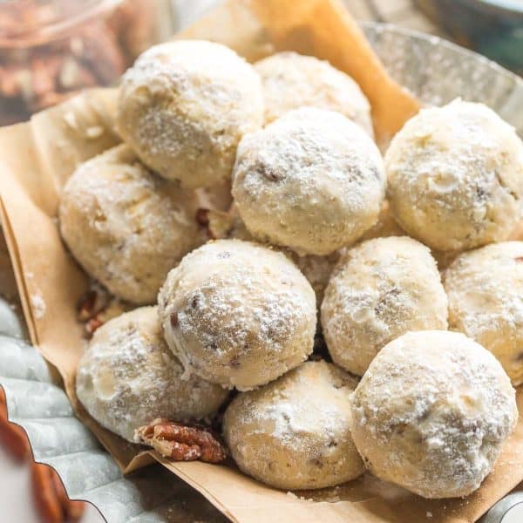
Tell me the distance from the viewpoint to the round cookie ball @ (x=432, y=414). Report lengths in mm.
I'd say 236 mm.
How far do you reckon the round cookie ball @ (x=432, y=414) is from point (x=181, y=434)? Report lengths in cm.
Roughly 5.9 cm in a straight line.
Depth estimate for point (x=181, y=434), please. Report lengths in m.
I'd estimate 0.259 m.
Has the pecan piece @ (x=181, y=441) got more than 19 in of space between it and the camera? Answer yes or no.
No.
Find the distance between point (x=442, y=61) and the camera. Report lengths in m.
Looks like 0.332 m.
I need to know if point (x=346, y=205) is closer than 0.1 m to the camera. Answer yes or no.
No.
